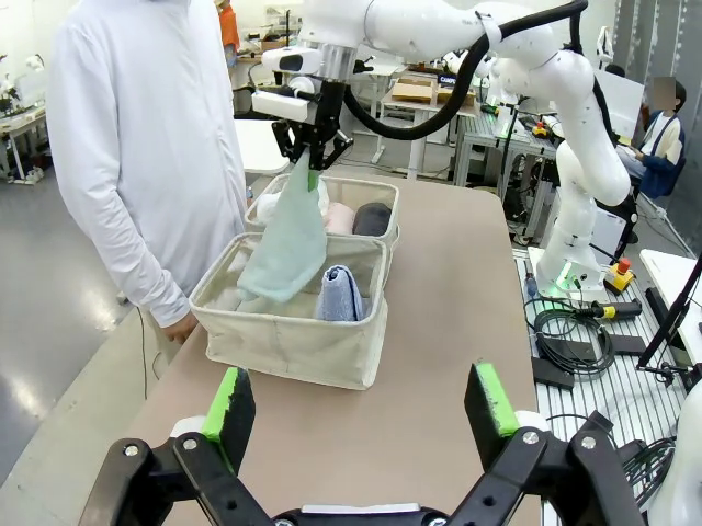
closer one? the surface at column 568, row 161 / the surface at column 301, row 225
the surface at column 301, row 225
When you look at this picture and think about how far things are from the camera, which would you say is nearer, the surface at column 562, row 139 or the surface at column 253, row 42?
the surface at column 562, row 139
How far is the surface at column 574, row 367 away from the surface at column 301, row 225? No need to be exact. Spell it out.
six hundred sixty-six millimetres
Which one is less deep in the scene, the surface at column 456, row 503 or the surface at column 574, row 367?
the surface at column 456, row 503
